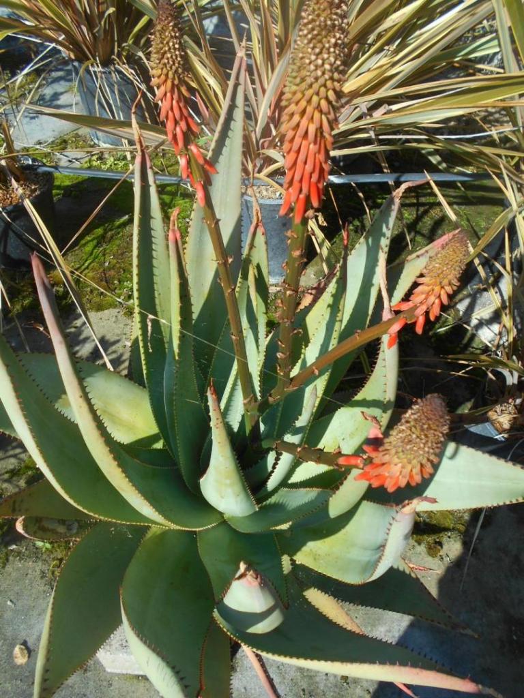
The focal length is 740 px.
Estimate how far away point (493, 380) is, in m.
1.694
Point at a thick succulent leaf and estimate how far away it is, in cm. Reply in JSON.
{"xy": [228, 227], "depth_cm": 129.7}
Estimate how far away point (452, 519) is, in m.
1.535
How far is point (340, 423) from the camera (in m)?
1.233
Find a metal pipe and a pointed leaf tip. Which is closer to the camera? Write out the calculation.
Metal pipe: at (331, 178), depth ~ 179.0 cm
Pointed leaf tip: at (224, 469), depth ~ 107.5 cm
Depths: 107.5 < 179.0
Closer to the camera: pointed leaf tip
